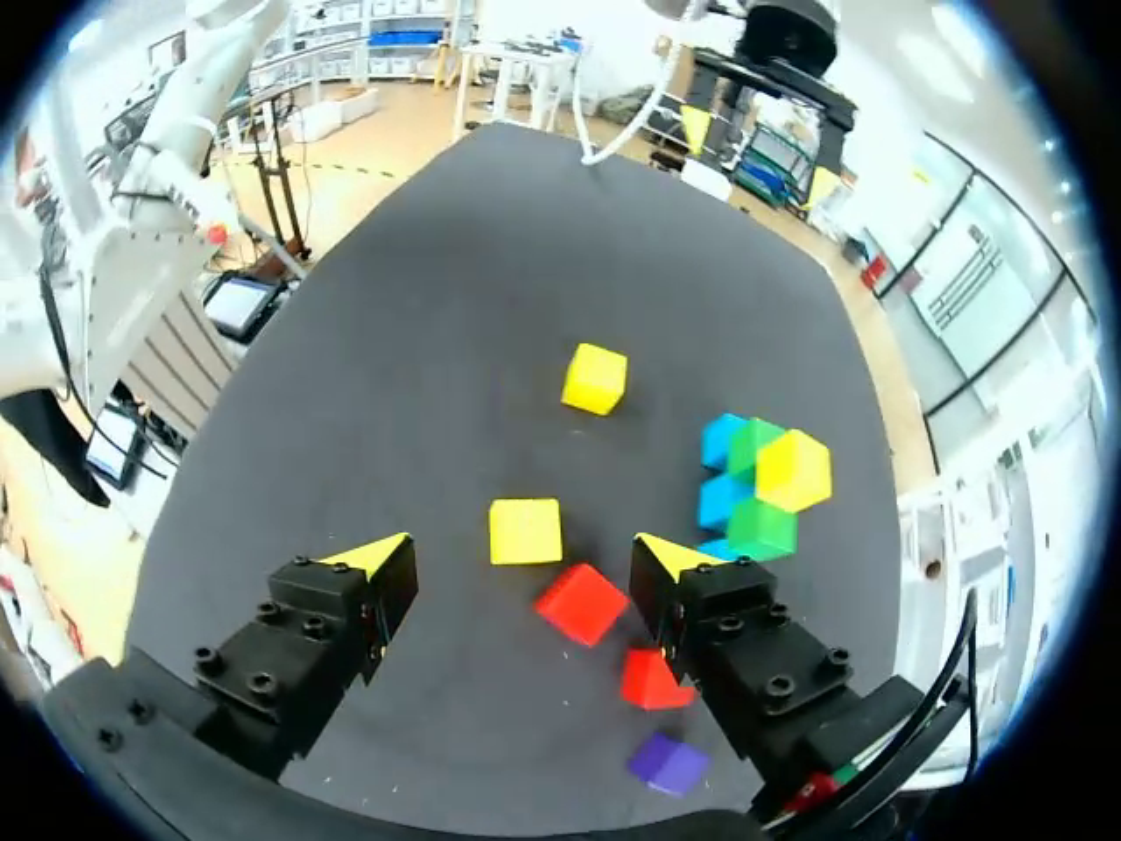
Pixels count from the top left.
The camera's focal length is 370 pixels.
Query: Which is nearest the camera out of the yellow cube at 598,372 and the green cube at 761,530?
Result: the green cube
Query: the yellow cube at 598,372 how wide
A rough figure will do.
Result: 4 cm
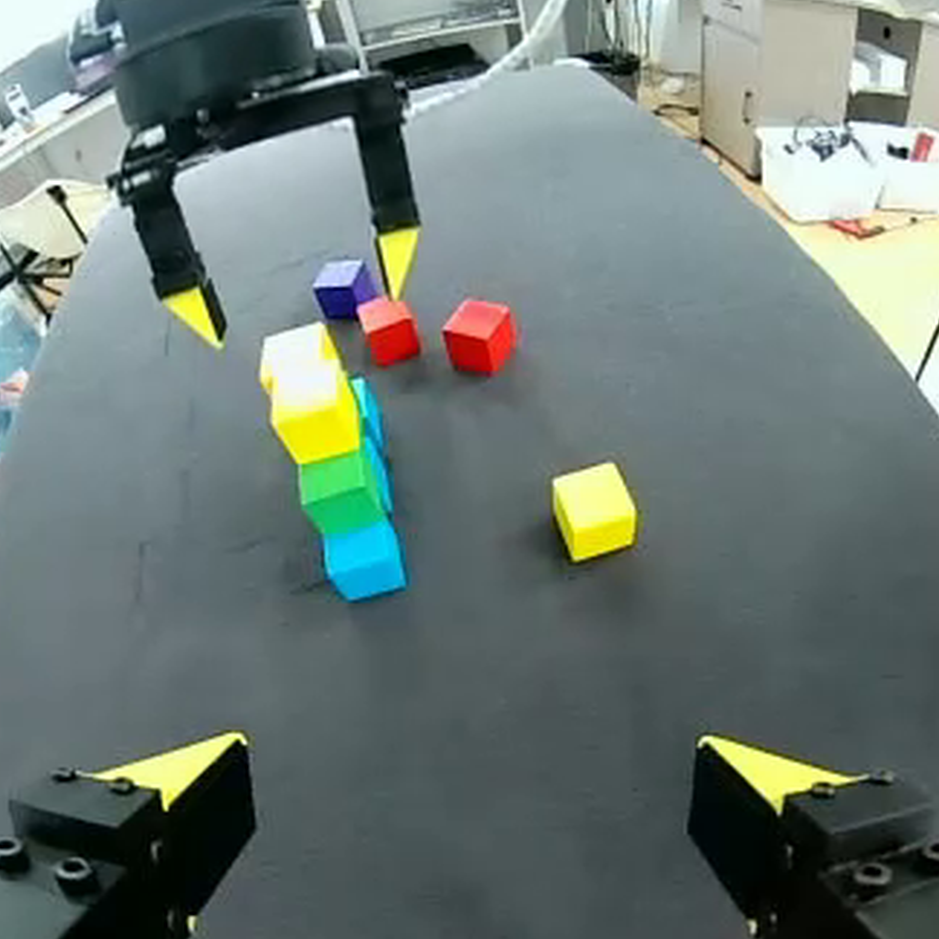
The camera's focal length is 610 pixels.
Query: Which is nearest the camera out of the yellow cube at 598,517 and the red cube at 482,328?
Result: the yellow cube
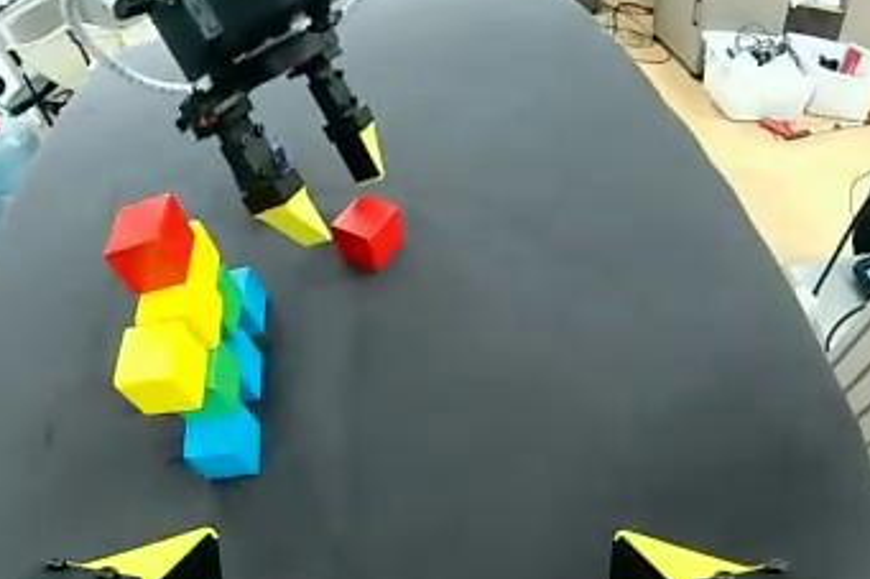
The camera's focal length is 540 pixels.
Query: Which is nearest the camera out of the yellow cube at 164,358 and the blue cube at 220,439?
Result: the yellow cube
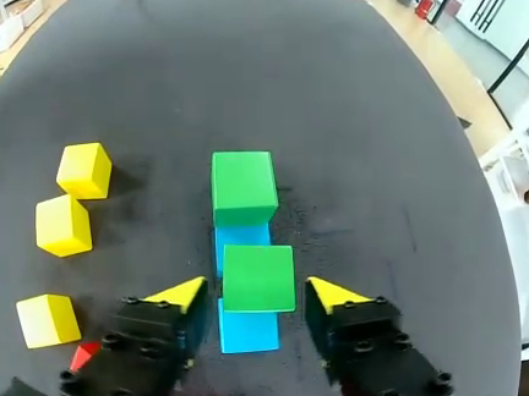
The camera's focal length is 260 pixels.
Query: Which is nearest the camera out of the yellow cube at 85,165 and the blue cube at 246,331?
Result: the blue cube
